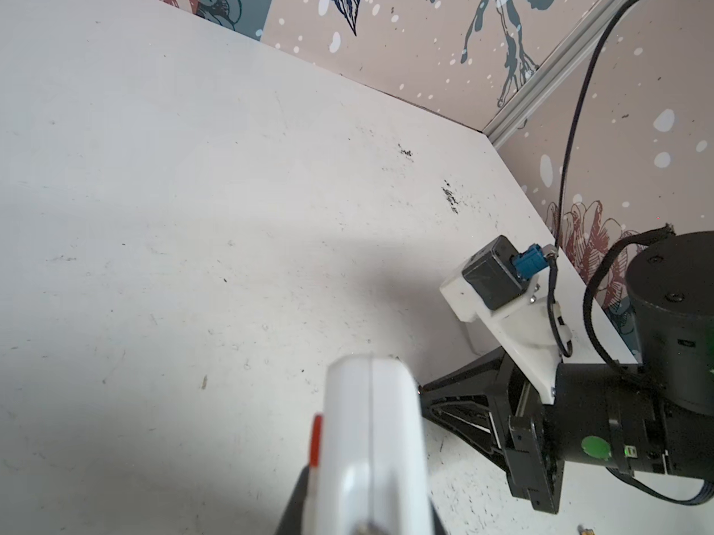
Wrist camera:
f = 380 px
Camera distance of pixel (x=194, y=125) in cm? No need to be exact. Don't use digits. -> Thirty-five centimetres
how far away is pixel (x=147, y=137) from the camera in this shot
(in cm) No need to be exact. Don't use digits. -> Thirty-one centimetres
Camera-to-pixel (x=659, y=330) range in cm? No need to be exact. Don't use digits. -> Seventeen centimetres
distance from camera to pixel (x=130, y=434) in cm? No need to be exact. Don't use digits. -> Twenty centimetres
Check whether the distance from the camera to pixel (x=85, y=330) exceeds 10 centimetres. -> Yep
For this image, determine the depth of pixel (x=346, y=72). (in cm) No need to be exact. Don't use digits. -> Sixty-four centimetres
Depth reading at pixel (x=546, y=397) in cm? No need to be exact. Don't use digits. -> Twenty-four centimetres
